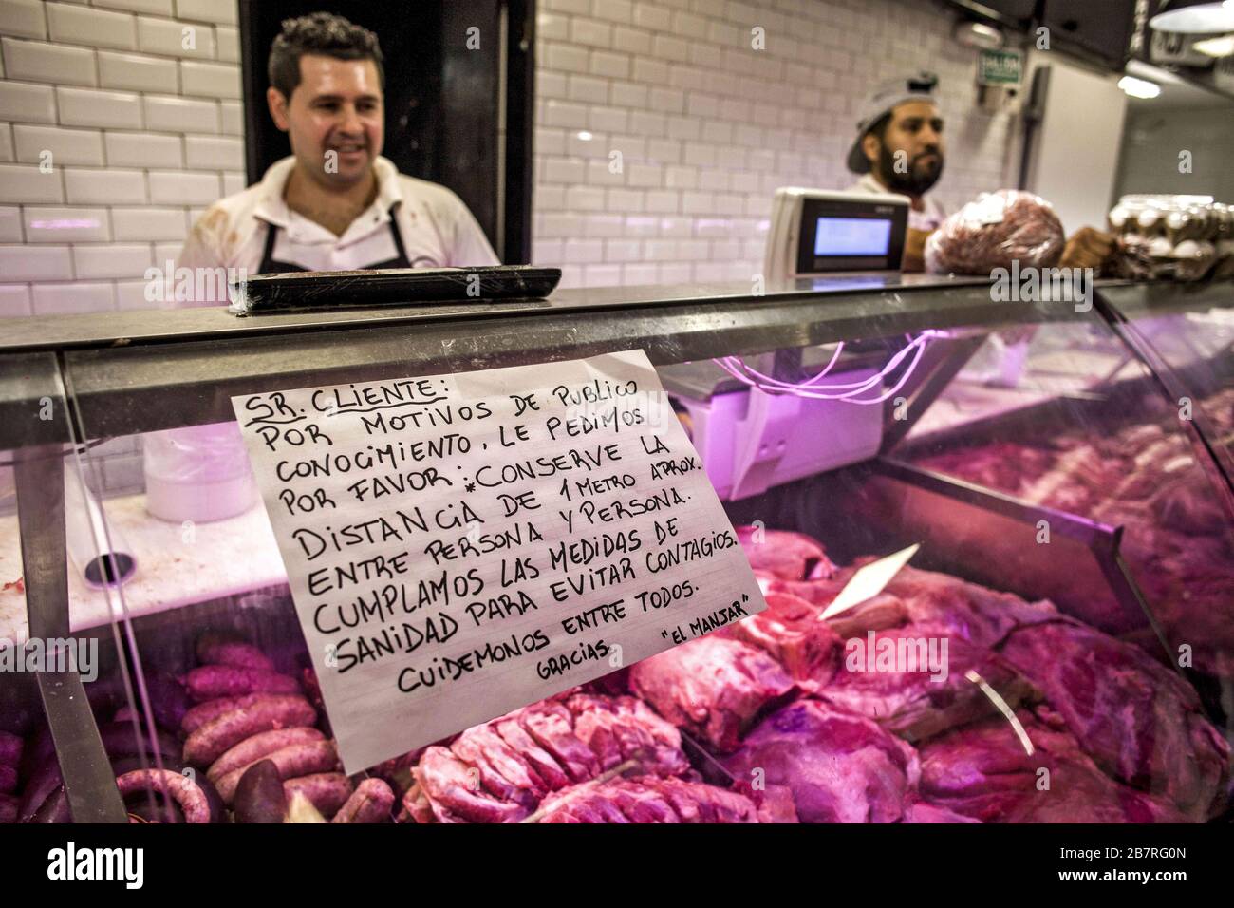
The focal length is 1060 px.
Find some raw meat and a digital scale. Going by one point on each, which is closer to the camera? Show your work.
Raw meat: at (539, 759), depth ≈ 104.6 cm
Digital scale: at (791, 422), depth ≈ 137.3 cm
Depths: 104.6 < 137.3
Answer: raw meat
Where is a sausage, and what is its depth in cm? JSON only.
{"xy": [246, 726], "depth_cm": 101.8}
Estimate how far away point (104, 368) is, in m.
0.80
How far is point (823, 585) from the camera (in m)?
1.32
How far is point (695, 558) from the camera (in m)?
0.91
